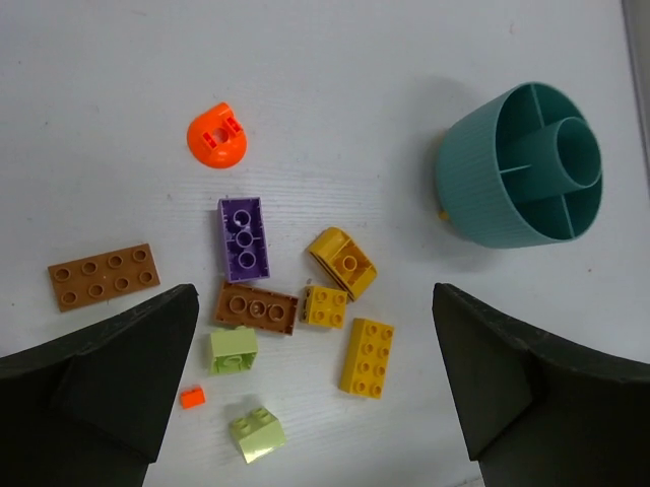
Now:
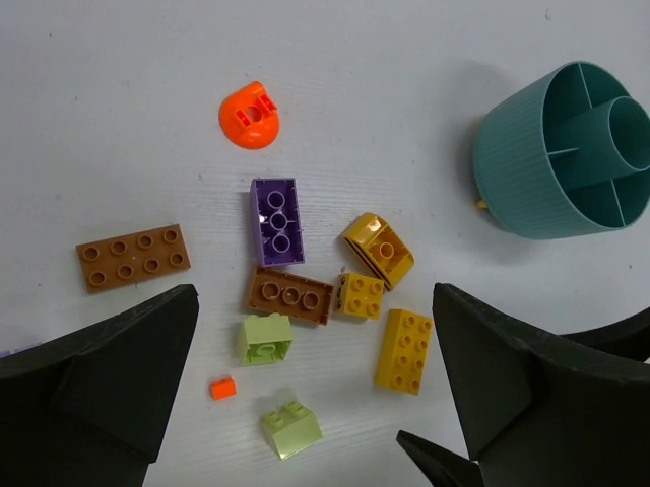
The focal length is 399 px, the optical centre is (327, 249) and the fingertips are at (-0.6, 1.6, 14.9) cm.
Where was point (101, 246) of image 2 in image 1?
[72, 266]
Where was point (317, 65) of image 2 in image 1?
[284, 84]
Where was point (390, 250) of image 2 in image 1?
[353, 263]
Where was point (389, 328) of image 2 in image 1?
[353, 336]
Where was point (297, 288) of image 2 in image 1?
[263, 301]
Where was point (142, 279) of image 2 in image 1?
[113, 296]
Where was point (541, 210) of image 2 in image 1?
[497, 223]
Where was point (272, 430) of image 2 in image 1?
[239, 436]
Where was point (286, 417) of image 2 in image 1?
[253, 423]
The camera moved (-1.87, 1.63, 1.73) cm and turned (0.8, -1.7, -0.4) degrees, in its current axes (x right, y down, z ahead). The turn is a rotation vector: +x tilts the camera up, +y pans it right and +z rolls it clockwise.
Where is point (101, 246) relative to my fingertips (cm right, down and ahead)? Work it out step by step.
In image 1: (72, 266)
Lens distortion: small
With the camera's turn undone = (72, 266) rotated by (-0.8, 1.7, 0.4) degrees = (88, 270)
Shift in y = 270 - 246 = 24 px
Pixels from centre = 270 - 249 = 21 px
Depth = (focal length × move down - pixels from centre × move ahead) / shift = (399 × 1.63 - 21 × 1.73) / 24 = (650.37 - 36.33) / 24 = 614.04 / 24 = 25.6 cm
Right of the camera ≈ -14.7 cm
Down from the camera ≈ -0.2 cm
Offset = (right, down, depth) - fingertips = (-14.7, -0.2, 25.6) - (-0.6, 1.6, 14.9) = (-14.1, -1.8, 10.7) cm
Between the fingers? no
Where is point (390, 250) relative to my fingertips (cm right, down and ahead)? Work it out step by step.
In image 1: (353, 263)
Lens distortion: small
With the camera's turn undone = (353, 263) rotated by (-0.8, 1.7, 0.4) degrees = (365, 269)
Shift in x = 365 - 390 = -25 px
Pixels from centre = 365 - 327 = 38 px
Depth = (focal length × move right - pixels from centre × move ahead) / shift = (399 × (-1.87) - 38 × 1.73) / (-25) = (-746.13 - 65.74) / (-25) = -811.87 / (-25) = 32.5 cm
Right of the camera = (x - centre x) × depth / focal length = (390 - 327) × 32.5 / 399 = 5.1 cm
Down from the camera = (y - centre y) × depth / focal length = (250 - 249) × 32.5 / 399 = 0.1 cm
Offset = (right, down, depth) - fingertips = (5.1, 0.1, 32.5) - (-0.6, 1.6, 14.9) = (5.7, -1.5, 17.6) cm
Between the fingers? no
